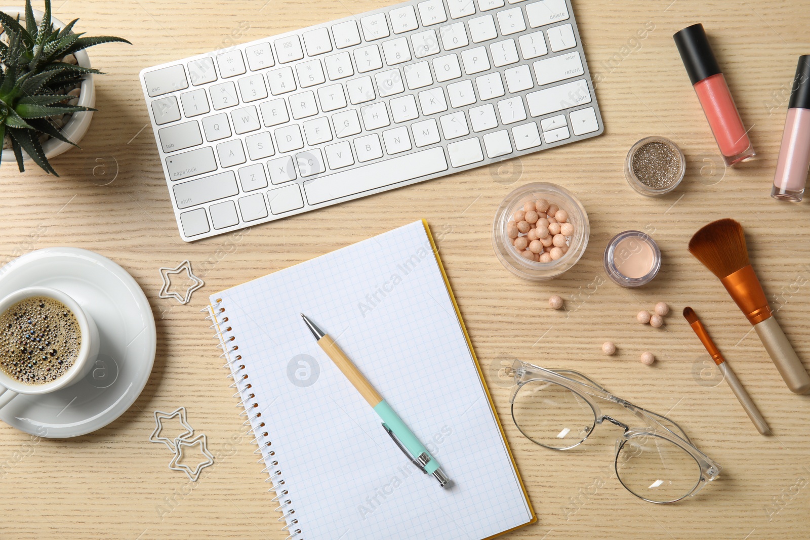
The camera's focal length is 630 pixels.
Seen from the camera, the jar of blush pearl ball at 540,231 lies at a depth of 396 millimetres.
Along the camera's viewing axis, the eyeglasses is 398 millimetres out.
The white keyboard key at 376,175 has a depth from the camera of 400 millimetres.
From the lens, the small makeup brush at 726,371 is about 398 millimetres away.
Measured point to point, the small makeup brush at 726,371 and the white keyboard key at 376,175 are 255 millimetres apart.
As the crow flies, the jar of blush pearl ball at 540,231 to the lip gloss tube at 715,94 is 140 millimetres.
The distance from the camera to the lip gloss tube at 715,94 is 396 millimetres.
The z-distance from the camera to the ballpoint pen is 395 millimetres.
